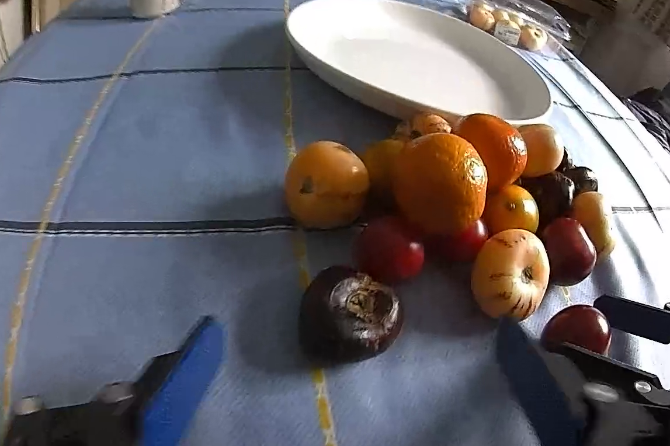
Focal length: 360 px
> Hauling the dark wrinkled fruit @ (350,315) over to the red apple @ (576,328), which side of the dark wrinkled fruit @ (350,315) is the trailing side, left or right?
Left
> To decrease the gap between the red apple @ (576,328) and the dark wrinkled fruit @ (350,315) by moving only the red apple @ (576,328), do I sweep it right or left in the image?
Left
